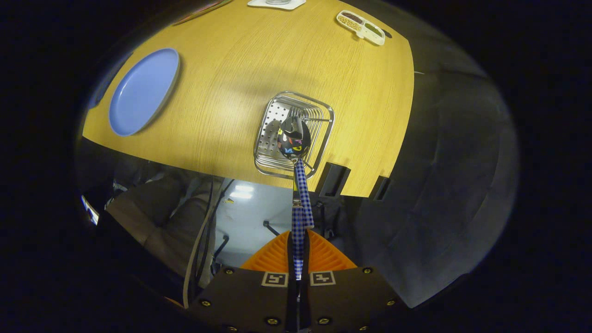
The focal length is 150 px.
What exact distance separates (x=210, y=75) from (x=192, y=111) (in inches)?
3.17

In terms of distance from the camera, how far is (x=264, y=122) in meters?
0.23

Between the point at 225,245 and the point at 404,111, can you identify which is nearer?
the point at 404,111

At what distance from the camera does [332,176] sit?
313 mm

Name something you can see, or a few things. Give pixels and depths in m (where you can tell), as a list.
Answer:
- spoon (297, 185): 0.164 m
- pale floor (252, 217): 1.254 m
- blue plate (143, 92)
- small white divided dish (361, 27)
- wire cutlery holder (319, 138)

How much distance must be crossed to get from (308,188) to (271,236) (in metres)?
1.32

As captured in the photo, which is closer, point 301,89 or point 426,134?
point 301,89

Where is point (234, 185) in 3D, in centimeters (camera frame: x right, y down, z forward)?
(-49.9, 11.0, 108.4)

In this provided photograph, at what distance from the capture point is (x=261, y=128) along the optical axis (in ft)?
0.74

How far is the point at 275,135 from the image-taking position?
25.1 cm

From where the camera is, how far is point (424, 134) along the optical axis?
419 millimetres

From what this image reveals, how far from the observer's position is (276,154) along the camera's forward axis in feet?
0.88

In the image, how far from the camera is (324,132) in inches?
10.95

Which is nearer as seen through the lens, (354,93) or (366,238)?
(354,93)

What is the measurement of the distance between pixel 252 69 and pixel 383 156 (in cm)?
36.0

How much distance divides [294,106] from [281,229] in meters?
1.39

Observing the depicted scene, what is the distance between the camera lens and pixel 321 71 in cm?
22.1

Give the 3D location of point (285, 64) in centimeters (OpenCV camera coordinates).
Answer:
(-2.5, -21.9, 20.0)
